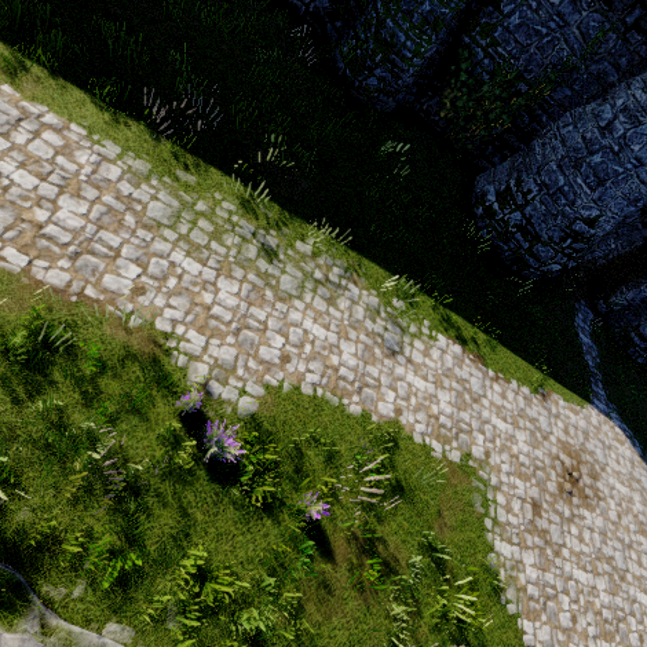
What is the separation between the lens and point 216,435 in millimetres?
7004

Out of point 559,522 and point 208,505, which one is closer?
point 208,505

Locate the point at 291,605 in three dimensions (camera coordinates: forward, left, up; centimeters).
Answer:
(691, 44, -413)

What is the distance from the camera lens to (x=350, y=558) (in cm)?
766

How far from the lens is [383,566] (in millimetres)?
7920

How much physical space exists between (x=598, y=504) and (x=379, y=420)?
777 centimetres

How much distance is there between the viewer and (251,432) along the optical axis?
731 cm

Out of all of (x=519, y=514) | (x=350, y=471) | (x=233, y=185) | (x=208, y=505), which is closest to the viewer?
(x=208, y=505)

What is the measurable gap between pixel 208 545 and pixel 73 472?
81.2 inches

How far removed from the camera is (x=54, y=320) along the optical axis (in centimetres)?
664

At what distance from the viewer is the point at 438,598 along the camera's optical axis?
26.5ft

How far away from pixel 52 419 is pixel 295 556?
13.2 feet

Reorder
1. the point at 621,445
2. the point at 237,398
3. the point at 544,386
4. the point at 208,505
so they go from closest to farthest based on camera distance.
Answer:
1. the point at 208,505
2. the point at 237,398
3. the point at 544,386
4. the point at 621,445

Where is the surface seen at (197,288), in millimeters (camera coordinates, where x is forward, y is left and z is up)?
(8044, 2214, 651)

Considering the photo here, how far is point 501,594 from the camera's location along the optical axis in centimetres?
909

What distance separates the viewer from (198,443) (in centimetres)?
704

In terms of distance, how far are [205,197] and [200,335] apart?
9.74 feet

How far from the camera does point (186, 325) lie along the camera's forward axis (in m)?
7.67

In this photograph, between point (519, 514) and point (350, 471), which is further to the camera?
point (519, 514)

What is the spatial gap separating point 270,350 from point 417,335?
406cm

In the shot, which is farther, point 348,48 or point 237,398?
point 348,48

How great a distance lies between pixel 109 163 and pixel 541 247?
1276cm

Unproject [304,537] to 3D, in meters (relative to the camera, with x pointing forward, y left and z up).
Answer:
(7.37, 0.26, -3.39)
